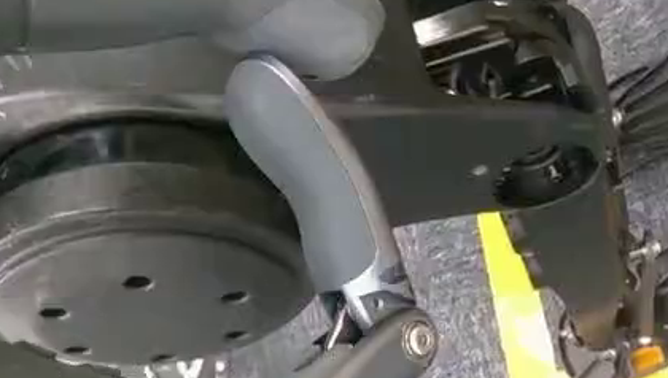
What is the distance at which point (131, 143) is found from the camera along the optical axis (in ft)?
0.701

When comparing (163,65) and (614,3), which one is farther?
(614,3)

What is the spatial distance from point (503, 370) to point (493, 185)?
1.624ft

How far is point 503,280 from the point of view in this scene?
770 mm

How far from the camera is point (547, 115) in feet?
0.858

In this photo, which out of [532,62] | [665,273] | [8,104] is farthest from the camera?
[665,273]

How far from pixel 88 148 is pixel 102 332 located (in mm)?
67

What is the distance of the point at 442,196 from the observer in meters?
0.292

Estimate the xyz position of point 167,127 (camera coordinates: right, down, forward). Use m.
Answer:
(-0.051, -0.018, 0.220)

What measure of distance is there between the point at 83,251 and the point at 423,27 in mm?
152

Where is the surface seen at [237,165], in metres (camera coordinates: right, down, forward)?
(-0.030, -0.007, 0.221)

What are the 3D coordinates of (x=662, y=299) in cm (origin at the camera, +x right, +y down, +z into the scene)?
(29.1, 9.7, 58.1)

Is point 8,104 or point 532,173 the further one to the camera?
point 532,173

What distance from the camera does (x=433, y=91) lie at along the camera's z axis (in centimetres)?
25.2

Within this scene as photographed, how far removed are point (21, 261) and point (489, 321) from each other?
0.638 m

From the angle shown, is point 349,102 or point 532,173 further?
point 532,173

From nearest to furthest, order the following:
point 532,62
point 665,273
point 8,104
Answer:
point 8,104
point 532,62
point 665,273

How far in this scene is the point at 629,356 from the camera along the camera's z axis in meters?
0.597

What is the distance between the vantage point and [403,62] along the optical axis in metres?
0.258

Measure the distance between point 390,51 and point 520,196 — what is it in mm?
101

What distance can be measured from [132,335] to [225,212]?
7.0cm

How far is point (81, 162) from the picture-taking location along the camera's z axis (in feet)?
0.685

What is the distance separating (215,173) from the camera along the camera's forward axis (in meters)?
0.215
